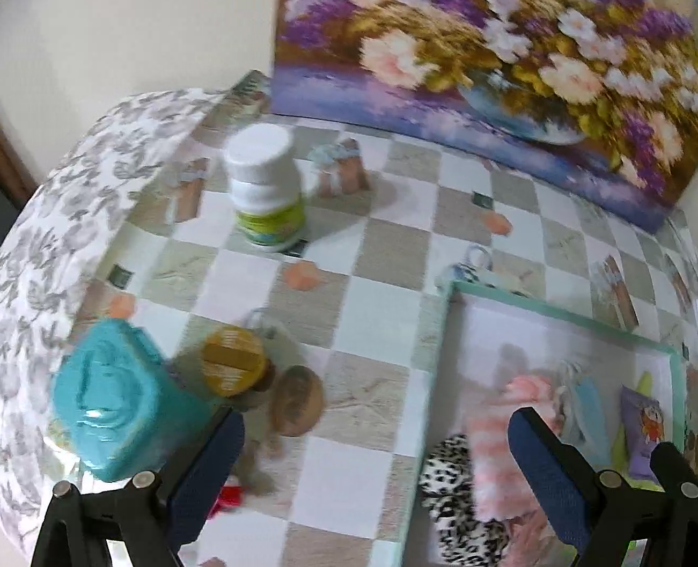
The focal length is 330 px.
Comparing how far the spot at pixel (446,43) and the spot at pixel (245,179) are from the camera, the farther is the spot at pixel (446,43).
The depth of the spot at pixel (291,468) is 7.8 inches.
The range from the camera to the spot at pixel (355,498) is 7.5 inches.
The spot at pixel (587,241) has a depth from the camera of 12.1 inches.
Between the spot at pixel (320,175) and the spot at pixel (423,271), the one lying at greater depth is the spot at pixel (320,175).
The spot at pixel (245,179) lies at a distance from the spot at pixel (291,468) of about 7.9 inches.
